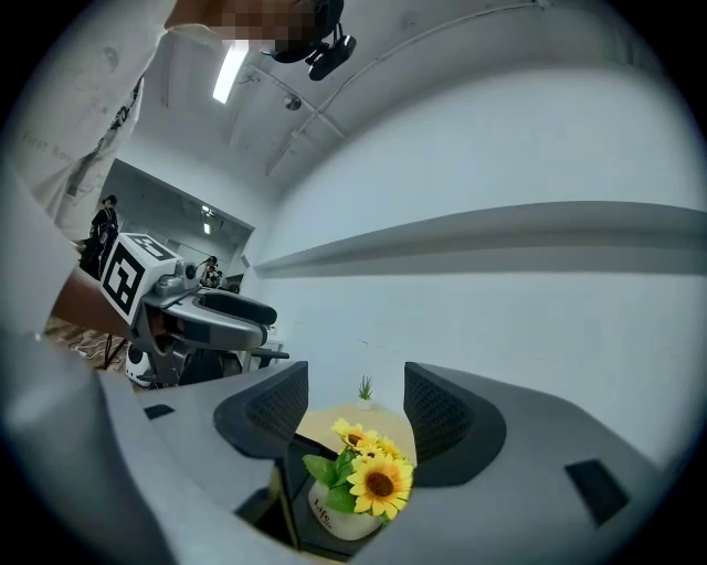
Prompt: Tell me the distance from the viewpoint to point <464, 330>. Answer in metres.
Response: 0.502 metres, roughly.

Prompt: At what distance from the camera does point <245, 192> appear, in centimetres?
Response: 249.3 centimetres.

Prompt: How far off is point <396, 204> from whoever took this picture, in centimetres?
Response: 71.2 centimetres, roughly.

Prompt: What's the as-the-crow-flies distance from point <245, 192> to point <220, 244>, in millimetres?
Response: They're about 4324 millimetres apart.

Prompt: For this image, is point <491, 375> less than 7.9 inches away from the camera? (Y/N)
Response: N

